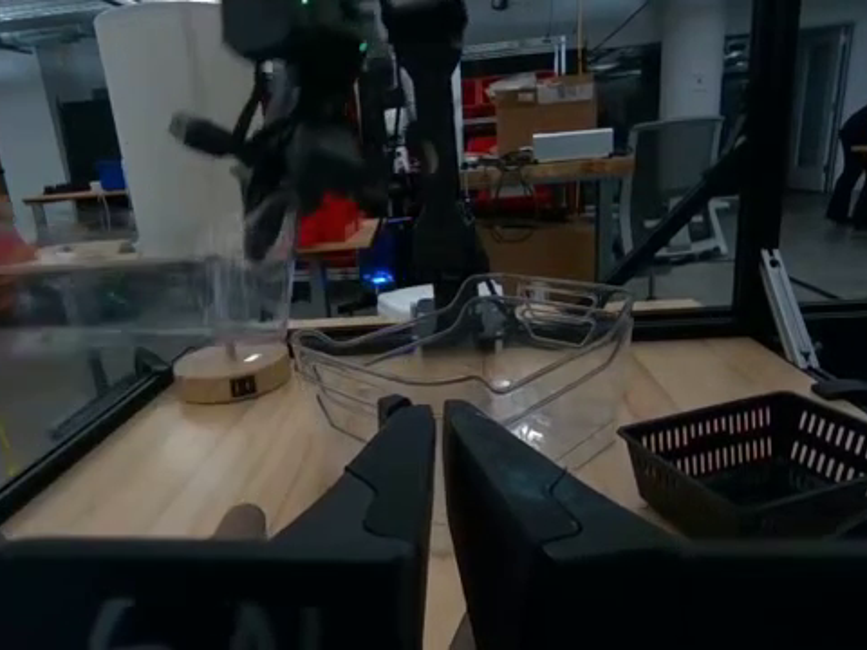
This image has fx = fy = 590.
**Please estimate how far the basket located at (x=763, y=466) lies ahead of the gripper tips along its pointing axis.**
about 29.2 cm

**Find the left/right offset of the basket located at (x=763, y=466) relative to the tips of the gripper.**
right: 27.6 cm

